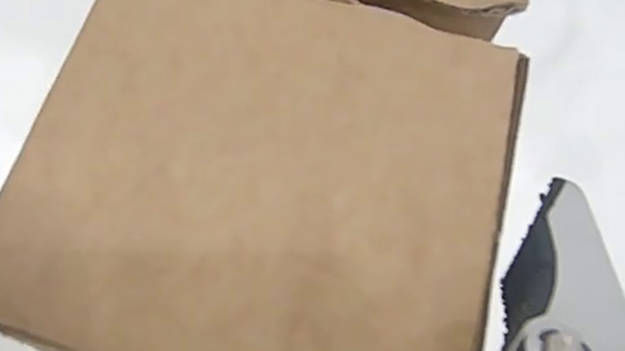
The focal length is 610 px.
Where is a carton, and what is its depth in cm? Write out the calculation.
Location: (256, 183)
Edge pixels: (54, 83), (498, 235)
Apparent size = √((498 - 54)² + (235 - 83)²) = 469 px
Real size ≈ 8.5 cm
Depth = focal length · real size / apparent size = 610 · 8.5 / 469 = 11.1 cm
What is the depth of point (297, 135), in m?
0.112
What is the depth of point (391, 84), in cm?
11.9
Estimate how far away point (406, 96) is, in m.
0.118
